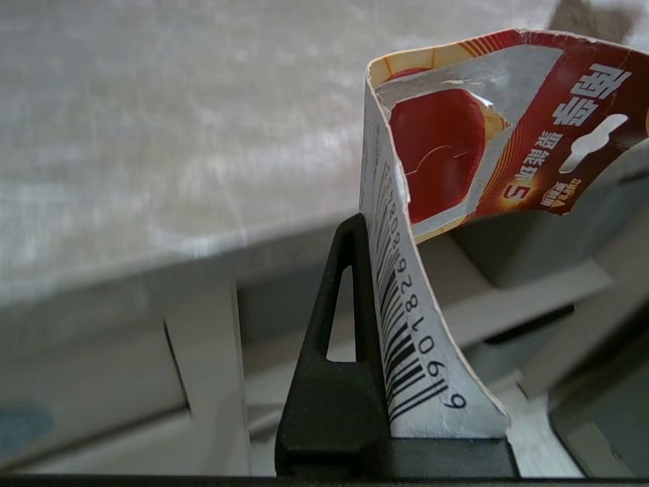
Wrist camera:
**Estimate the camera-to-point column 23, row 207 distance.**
approx. 239 mm

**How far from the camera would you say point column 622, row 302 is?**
approx. 830 mm

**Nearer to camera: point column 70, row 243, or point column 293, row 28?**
point column 70, row 243

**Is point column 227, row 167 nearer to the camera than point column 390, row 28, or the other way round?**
point column 227, row 167

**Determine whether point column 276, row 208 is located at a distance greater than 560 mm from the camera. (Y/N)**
N

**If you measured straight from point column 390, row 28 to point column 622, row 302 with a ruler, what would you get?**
approx. 701 mm

